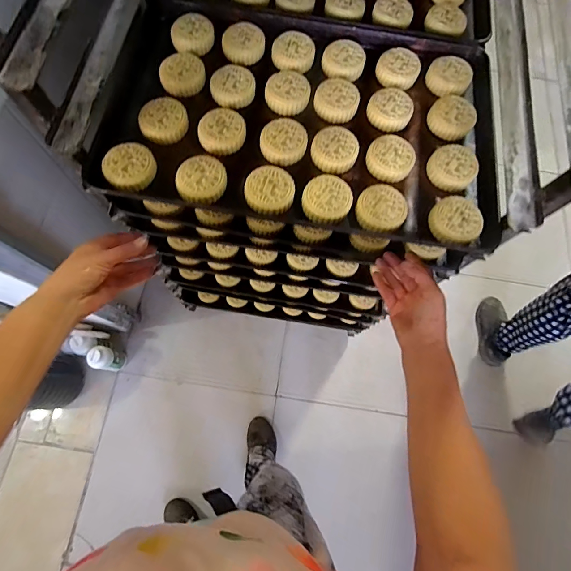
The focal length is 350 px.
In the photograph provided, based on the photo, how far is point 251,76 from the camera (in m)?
0.567

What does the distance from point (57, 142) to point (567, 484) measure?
184.8cm

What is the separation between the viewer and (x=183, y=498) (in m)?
1.230

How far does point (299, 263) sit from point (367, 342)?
0.655 meters

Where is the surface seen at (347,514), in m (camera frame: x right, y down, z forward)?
(0.206, 0.764, 1.202)

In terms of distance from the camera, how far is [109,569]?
0.275 metres

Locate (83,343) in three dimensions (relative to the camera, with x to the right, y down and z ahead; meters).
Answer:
(-0.663, 0.190, 1.147)

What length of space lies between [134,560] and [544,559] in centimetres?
174.0

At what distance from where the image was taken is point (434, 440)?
383 mm

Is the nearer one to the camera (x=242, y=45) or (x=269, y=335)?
(x=242, y=45)

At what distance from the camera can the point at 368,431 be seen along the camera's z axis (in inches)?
50.23

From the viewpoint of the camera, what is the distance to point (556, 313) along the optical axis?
1027mm

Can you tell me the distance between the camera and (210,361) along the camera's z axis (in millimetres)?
1339

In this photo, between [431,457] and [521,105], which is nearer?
[431,457]

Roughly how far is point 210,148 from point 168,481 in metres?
1.183

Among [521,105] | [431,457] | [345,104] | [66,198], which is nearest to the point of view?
[431,457]

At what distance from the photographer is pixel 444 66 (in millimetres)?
594

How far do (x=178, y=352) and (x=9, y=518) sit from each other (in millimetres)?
710

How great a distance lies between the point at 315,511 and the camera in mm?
1236

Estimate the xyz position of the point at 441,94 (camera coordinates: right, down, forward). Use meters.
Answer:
(0.263, -0.323, 0.594)

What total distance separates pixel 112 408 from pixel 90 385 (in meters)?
0.113

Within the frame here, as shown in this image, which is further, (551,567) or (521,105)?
(551,567)

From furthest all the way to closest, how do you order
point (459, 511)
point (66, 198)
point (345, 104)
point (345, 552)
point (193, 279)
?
point (345, 552) > point (193, 279) > point (66, 198) > point (345, 104) > point (459, 511)
